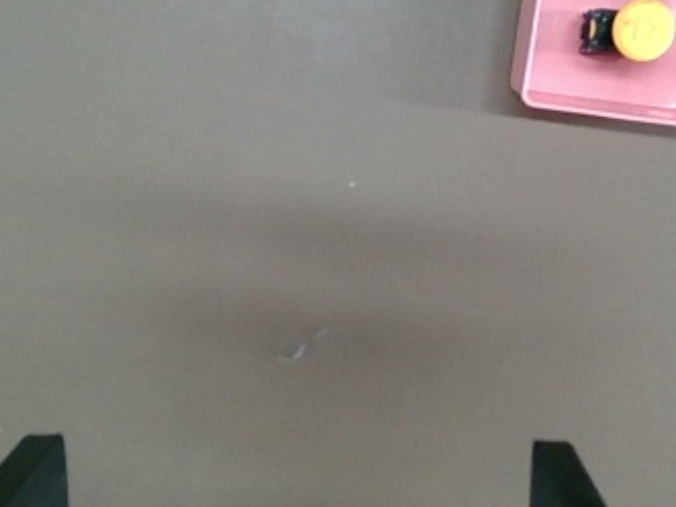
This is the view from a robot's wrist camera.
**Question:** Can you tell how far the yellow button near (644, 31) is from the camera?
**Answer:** Its depth is about 46.8 cm.

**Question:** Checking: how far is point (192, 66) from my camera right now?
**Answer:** It's roughly 55.6 cm from the lens.

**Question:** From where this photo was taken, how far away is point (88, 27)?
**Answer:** 54.8 cm from the camera.

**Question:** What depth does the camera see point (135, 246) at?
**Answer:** 58.7 cm.

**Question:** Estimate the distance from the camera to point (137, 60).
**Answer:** Roughly 55.4 cm from the viewpoint.

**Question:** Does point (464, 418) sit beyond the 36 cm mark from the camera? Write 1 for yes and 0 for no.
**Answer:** 1

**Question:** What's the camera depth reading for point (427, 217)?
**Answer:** Around 58.5 cm.

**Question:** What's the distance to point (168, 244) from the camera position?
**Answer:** It's roughly 58.7 cm from the lens.

